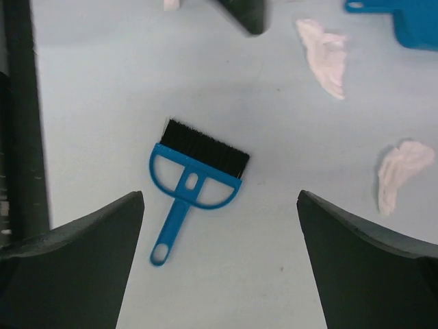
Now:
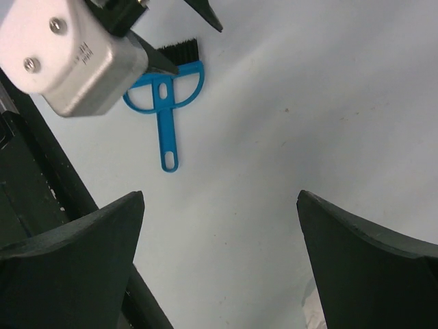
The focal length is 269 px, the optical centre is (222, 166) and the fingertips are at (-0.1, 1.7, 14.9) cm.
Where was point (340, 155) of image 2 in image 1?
out of view
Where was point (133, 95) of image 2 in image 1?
[160, 165]
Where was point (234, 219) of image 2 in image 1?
out of view
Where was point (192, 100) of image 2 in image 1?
[213, 209]
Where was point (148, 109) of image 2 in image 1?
[168, 188]
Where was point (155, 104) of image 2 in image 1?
[177, 189]
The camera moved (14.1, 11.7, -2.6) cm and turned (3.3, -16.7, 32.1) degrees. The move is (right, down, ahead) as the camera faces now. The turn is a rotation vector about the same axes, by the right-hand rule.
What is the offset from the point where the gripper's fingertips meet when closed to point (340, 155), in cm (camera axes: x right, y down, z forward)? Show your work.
Same point in image 1: out of view, so can't triangulate
Depth by eye ~ 27.2 cm
Right of the camera ~ 12.1 cm
Down from the camera ~ -1.1 cm
From the fingertips = (right, down, depth) - fingertips = (12.1, -1.1, 27.2) - (-0.1, 1.7, 14.9) = (12.2, -2.8, 12.3) cm
Would the fingertips close on that exact spot? no
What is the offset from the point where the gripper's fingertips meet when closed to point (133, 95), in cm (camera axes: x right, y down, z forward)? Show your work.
Same point in image 1: (160, 165)
Lens distortion: small
With the camera's turn undone = (160, 165) rotated by (-3.3, 16.7, -32.1) degrees = (248, 191)
Disparity in x = 248 - 133 = 115 px
Pixels from centre = 248 - 222 = 26 px
Depth = (focal length * move right - pixels from centre * move ahead) / disparity = (269 * 14.1 - 26 * (-2.6)) / 115 = (3792.9 - (-67.6)) / 115 = 3860.5 / 115 = 33.6 cm
Right of the camera = (x - centre x) * depth / focal length = (133 - 222) * 33.6 / 269 = -11.1 cm
Down from the camera = (y - centre y) * depth / focal length = (95 - 166) * 33.6 / 269 = -8.9 cm
From the fingertips = (right, down, depth) - fingertips = (-11.1, -8.9, 33.6) - (-0.1, 1.7, 14.9) = (-11.0, -10.6, 18.7) cm
Would the fingertips close on that exact spot? no
